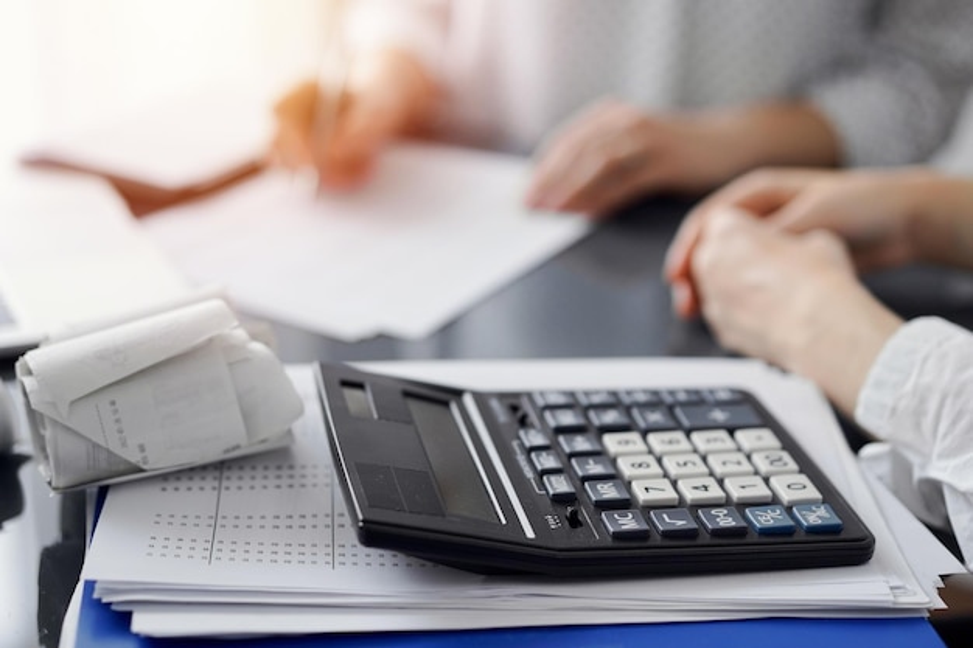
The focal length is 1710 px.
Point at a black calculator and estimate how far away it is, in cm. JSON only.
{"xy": [580, 480], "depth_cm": 60.5}
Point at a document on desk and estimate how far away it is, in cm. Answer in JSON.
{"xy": [344, 583], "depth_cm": 56.1}
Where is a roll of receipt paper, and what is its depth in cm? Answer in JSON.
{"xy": [154, 398], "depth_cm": 60.1}
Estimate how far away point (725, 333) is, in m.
0.800
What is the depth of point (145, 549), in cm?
56.7
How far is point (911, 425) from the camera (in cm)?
65.2
